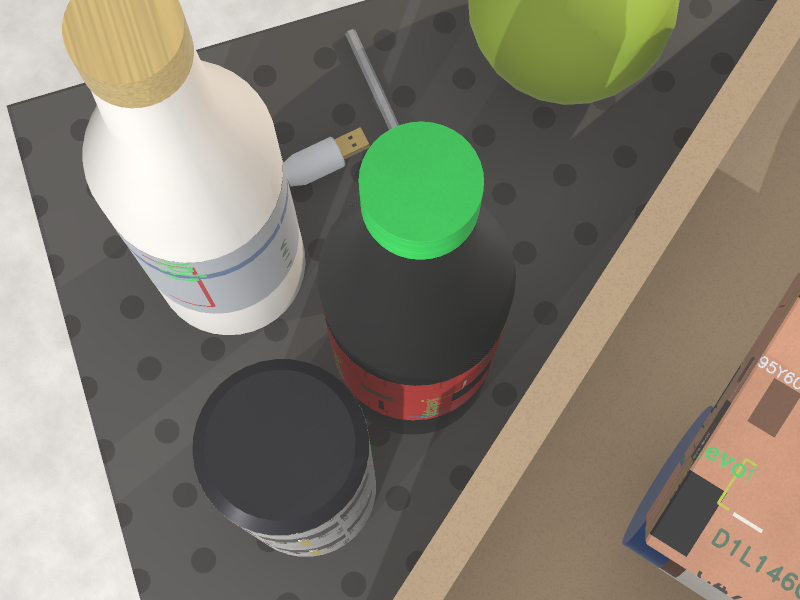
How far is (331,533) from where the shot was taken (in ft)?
1.54

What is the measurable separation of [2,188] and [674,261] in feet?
3.46

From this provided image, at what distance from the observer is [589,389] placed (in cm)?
56.2

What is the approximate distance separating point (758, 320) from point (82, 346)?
0.27 meters

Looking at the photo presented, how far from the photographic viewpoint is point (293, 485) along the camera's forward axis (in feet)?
1.39

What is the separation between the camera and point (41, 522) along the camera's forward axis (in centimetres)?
140.7

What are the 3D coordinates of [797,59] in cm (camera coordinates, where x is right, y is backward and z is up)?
(16.4, -59.3, 9.9)

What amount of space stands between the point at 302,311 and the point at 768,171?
0.20 meters

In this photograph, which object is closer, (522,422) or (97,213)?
(522,422)

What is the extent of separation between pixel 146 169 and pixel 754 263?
27.3cm

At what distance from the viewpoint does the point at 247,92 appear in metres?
0.43

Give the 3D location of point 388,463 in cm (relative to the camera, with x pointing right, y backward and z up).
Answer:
(-0.4, -55.8, -6.4)

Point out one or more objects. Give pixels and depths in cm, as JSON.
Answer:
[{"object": "bottle", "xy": [185, 166], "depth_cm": 40.6}, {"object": "plug", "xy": [323, 157], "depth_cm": 57.4}]

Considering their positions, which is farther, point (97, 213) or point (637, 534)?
point (97, 213)

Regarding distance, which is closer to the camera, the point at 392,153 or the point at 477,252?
the point at 392,153

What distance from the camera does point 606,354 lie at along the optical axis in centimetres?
56.5

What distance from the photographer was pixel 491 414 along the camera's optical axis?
563 mm

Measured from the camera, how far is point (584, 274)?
57.5 centimetres
